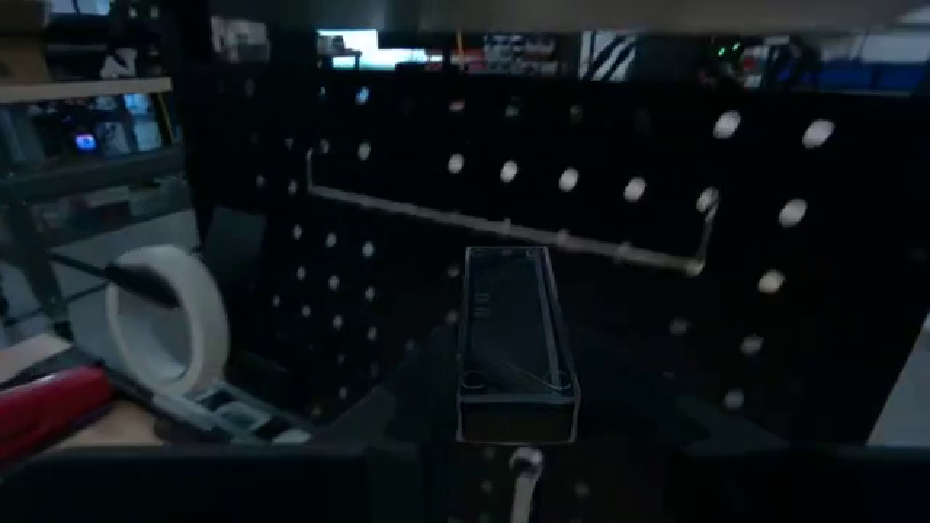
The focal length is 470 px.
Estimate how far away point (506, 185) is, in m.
0.25
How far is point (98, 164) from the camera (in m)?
1.89
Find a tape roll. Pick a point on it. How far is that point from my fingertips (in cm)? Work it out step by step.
Where the fingertips would meet: at (514, 343), depth ≈ 10.9 cm
Tape roll: at (156, 331), depth ≈ 33.2 cm
Forward = object depth - fingertip depth = 33.2 - 10.9 = 22.3 cm
Right of the fingertips ≈ -23.4 cm
Down from the fingertips ≈ 3.1 cm
Total distance = √(forward² + right² + down²) = √(22.3² + (-23.4)² + 3.1²) = 32.5 cm
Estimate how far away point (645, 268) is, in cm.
22.7
